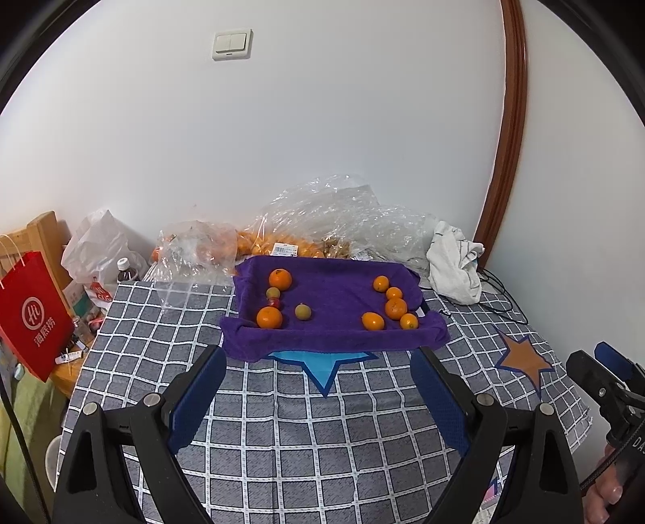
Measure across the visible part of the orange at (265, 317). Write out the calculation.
Actual span ≈ 4.0 cm
Edges: (256, 317), (282, 317)
Span in the image = 282 − 256 = 26 px
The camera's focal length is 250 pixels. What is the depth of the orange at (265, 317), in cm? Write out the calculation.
Depth = focal length × actual span / span in the image = 250 × 4.0 / 26 = 38.5 cm
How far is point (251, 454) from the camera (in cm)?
22.1
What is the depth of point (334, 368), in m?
0.34
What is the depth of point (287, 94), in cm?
44.5
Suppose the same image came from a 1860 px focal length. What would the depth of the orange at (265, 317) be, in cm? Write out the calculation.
Depth = focal length × actual span / span in the image = 1860 × 4.0 / 26 = 286.2 cm
